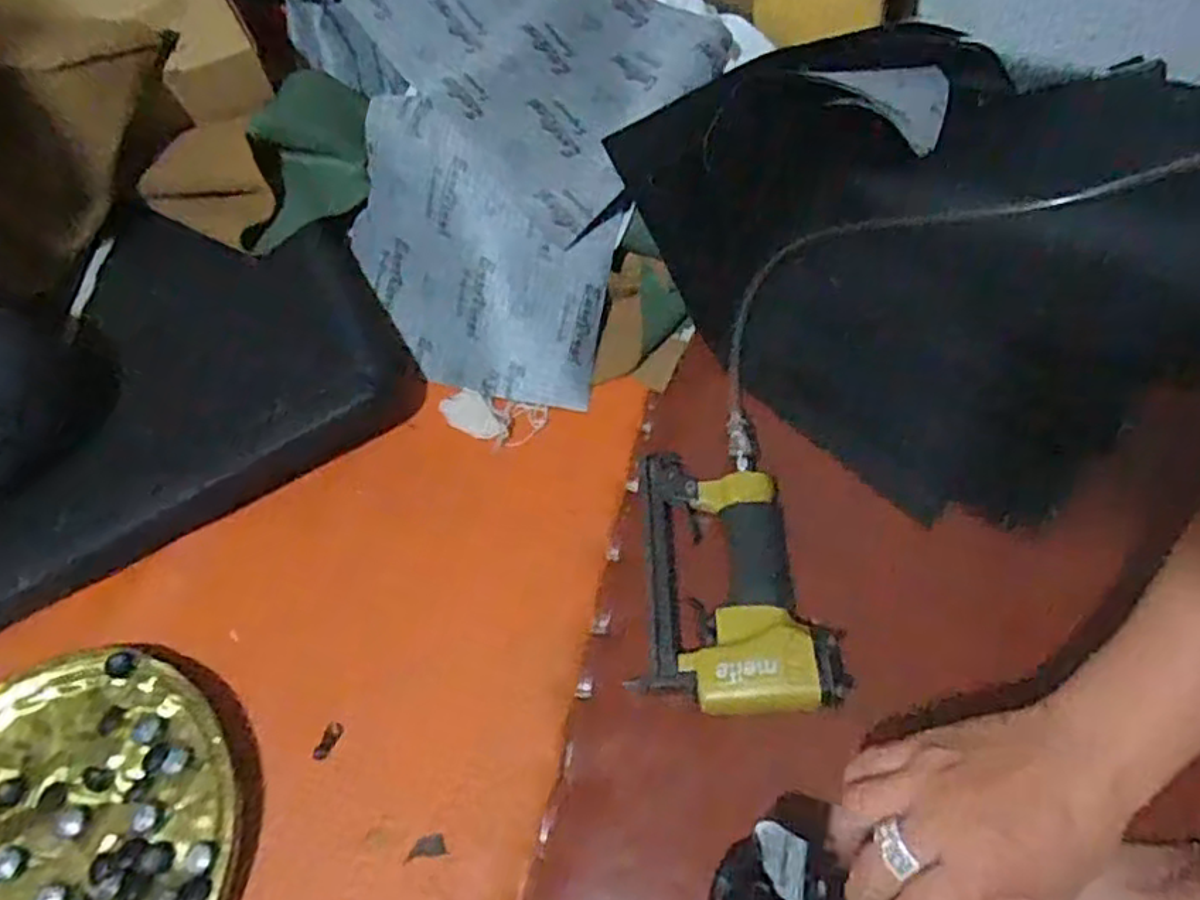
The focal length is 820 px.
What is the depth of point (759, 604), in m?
0.594
